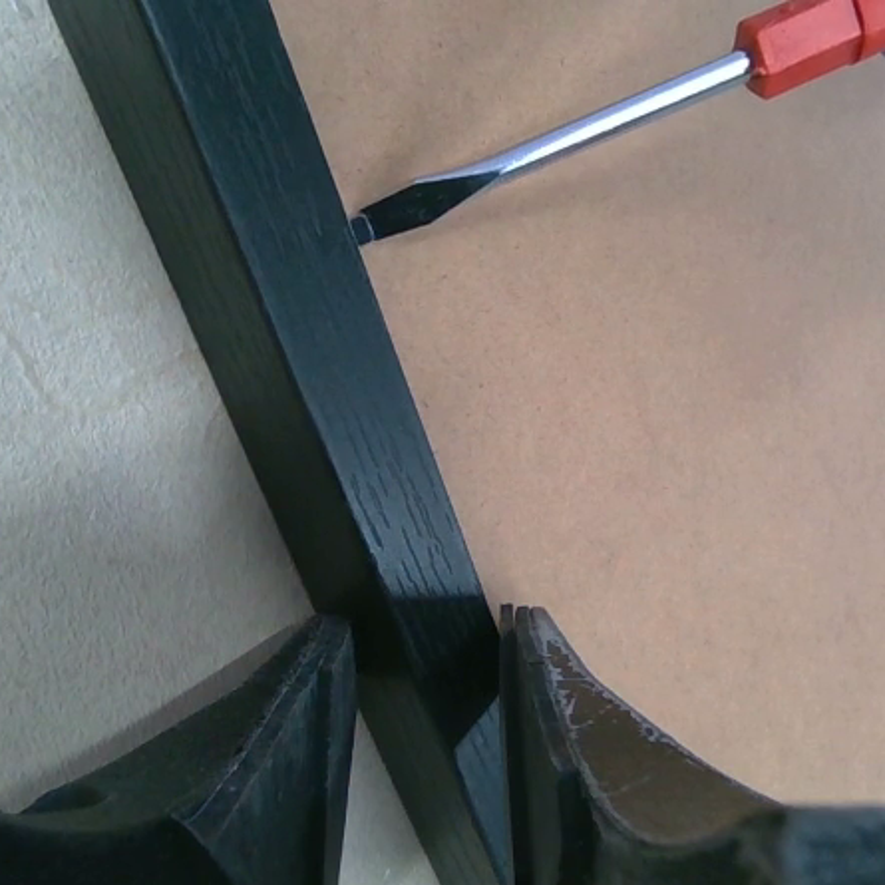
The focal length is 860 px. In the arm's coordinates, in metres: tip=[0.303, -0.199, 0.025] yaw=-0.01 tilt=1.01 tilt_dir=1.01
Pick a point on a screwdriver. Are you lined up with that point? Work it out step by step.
Screwdriver: pixel (806, 38)
Where the gripper would land if lowered straight down: (431, 630)
Offset right in the image ≈ 0.026 m
Offset up in the image ≈ 0.090 m
Image right, in the arm's axes = (cos(yaw), sin(yaw)) = (cos(-0.01), sin(-0.01)) = (1.000, -0.010)
Image up, in the arm's axes = (-sin(yaw), cos(yaw)) = (0.010, 1.000)
Move = offset right * image right + offset up * image up = 0.026 * (1.000, -0.010) + 0.090 * (0.010, 1.000) = (0.027, 0.090) m
Goal = tip + move = (0.303, -0.199) + (0.027, 0.090) = (0.330, -0.109) m
Distance to move = sqrt(0.027^2 + 0.090^2) = 0.094 m
Lined up (within 0.02 m)? 0.094 >= 0.02, so no
